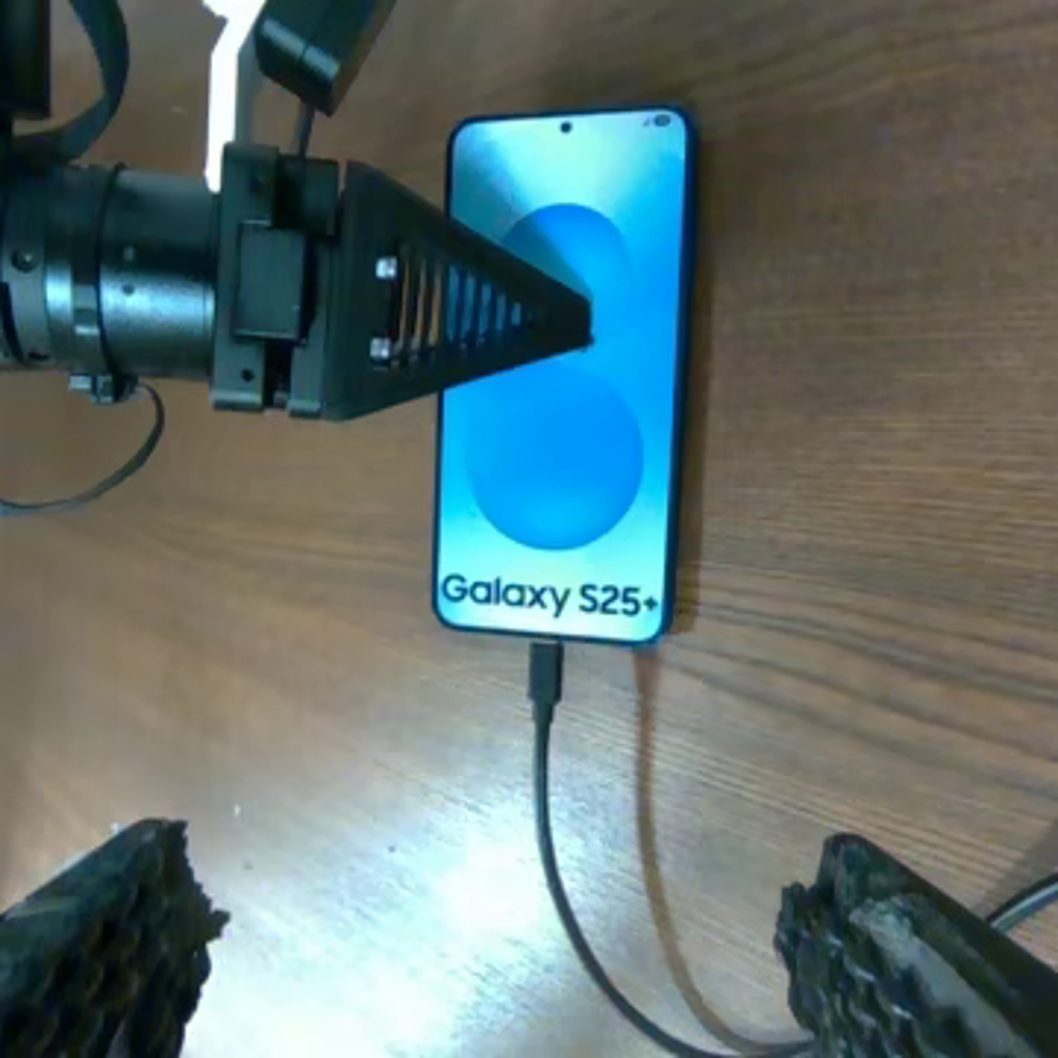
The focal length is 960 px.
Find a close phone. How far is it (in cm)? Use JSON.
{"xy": [568, 180], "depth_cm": 29.0}
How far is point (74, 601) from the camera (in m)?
0.689
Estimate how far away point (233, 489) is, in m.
0.501
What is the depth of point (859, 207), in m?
0.243
